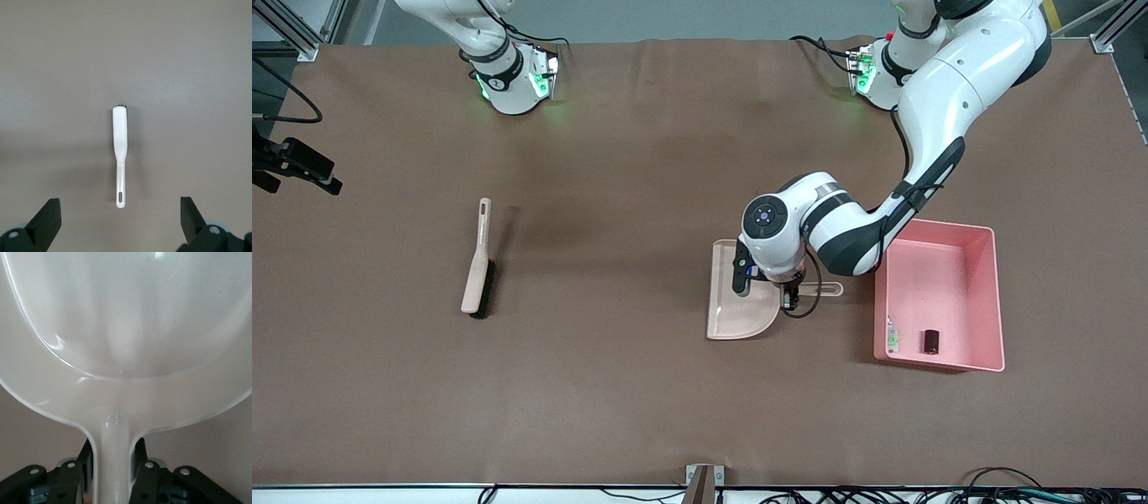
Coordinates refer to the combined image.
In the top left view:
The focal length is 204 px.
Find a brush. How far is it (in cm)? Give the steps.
Position in the image: (120, 142)
Endpoints: (119, 105), (119, 207)
Apparent span = 207 − 105 = 102 px
Real span ≈ 28.5 cm
Depth = focal length × real span ÷ apparent span = 204 × 28.5 ÷ 102 = 57.0 cm
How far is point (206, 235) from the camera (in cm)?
10.1
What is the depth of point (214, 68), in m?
0.59
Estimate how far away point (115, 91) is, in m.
0.60
